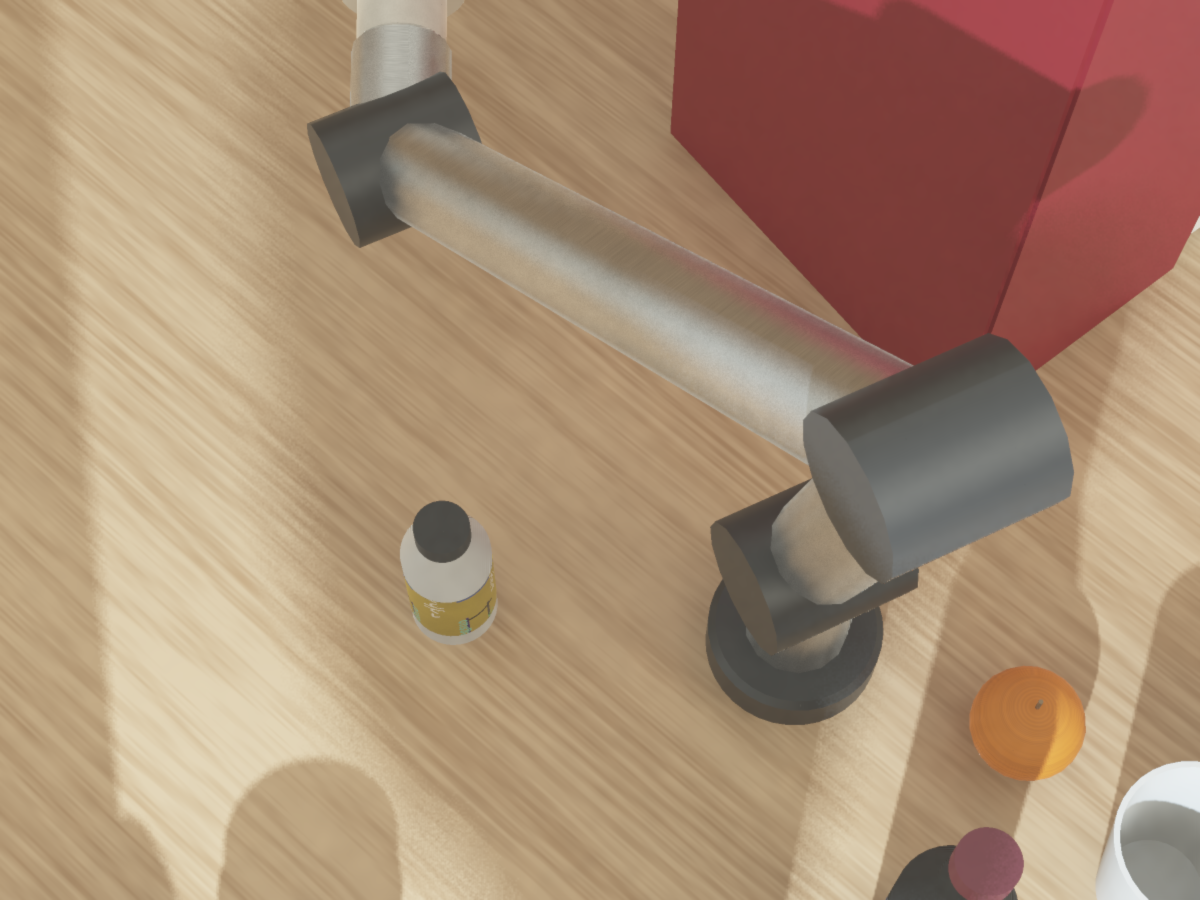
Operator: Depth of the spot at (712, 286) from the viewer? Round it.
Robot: Approx. 0.94 meters.
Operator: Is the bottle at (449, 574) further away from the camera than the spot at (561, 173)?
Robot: No.
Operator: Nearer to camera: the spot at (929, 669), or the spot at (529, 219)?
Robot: The spot at (529, 219).
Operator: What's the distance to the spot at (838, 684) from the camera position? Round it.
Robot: Approx. 1.16 meters.
